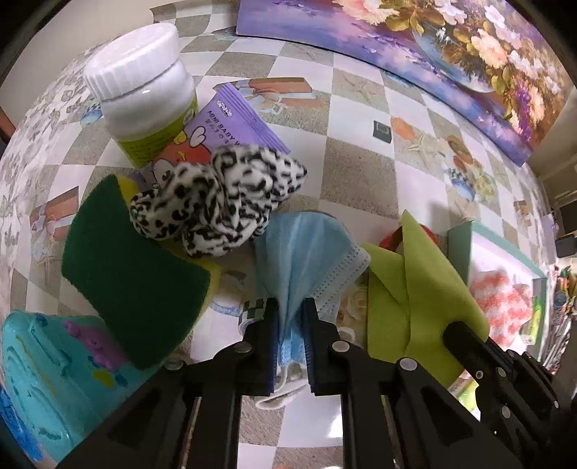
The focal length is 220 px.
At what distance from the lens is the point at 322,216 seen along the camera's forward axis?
122mm

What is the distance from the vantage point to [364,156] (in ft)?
0.545

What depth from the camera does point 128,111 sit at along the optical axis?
0.226 ft

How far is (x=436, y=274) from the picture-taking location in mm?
114

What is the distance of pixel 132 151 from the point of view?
9.4cm

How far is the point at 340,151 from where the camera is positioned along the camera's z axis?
0.164 meters

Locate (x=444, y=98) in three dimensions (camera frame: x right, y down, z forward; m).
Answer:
(0.239, -0.228, 0.215)

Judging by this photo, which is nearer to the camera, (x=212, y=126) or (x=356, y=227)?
(x=212, y=126)

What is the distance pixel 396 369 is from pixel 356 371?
0.016 meters

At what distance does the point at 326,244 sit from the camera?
0.121 meters

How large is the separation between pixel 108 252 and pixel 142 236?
24 millimetres

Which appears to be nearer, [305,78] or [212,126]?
[212,126]

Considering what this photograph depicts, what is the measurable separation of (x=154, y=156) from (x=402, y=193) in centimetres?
18.3

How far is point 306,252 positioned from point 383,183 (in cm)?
9.9

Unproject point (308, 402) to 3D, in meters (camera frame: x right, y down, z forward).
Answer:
(0.014, 0.104, 0.121)

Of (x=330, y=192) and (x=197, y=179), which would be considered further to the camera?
(x=330, y=192)

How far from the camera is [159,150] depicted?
0.099 m
